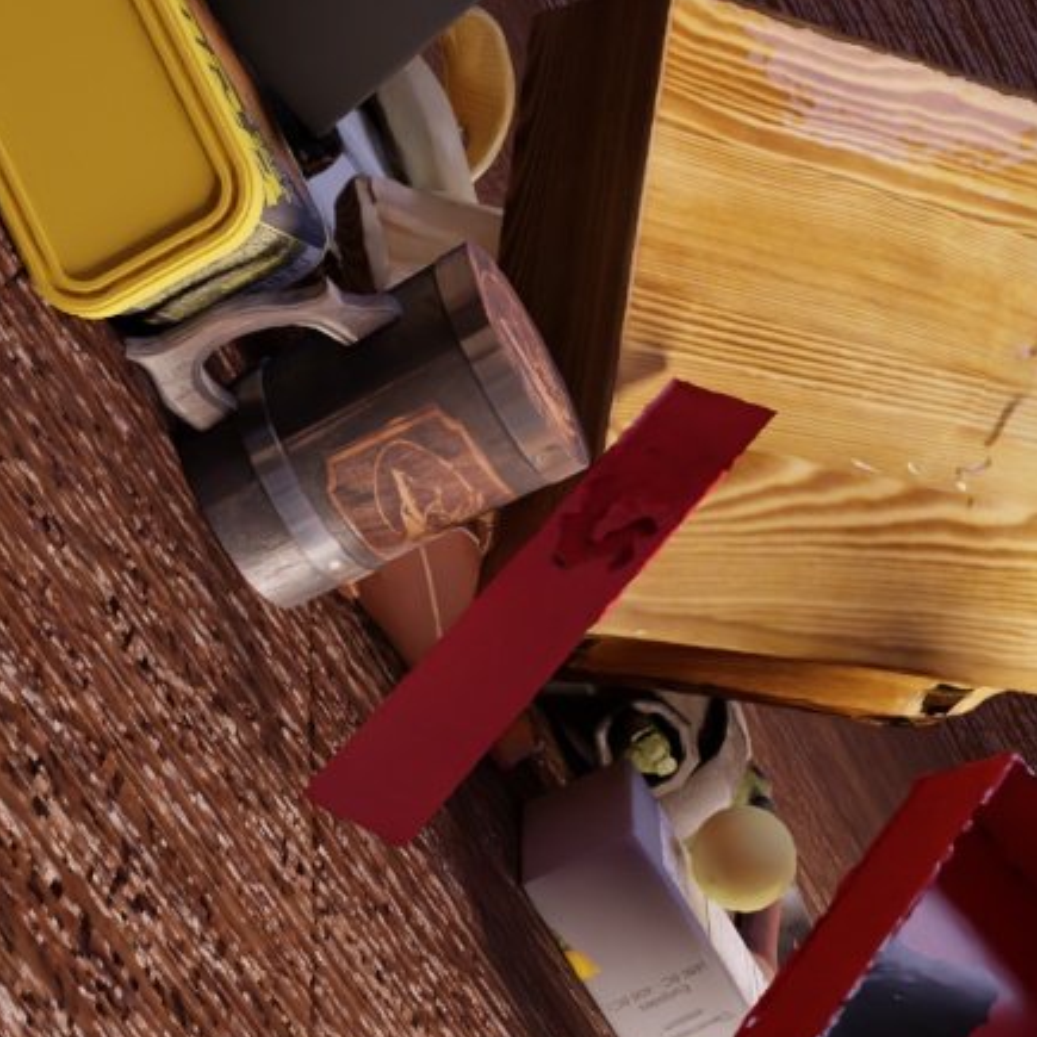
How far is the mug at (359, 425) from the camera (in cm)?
68.6
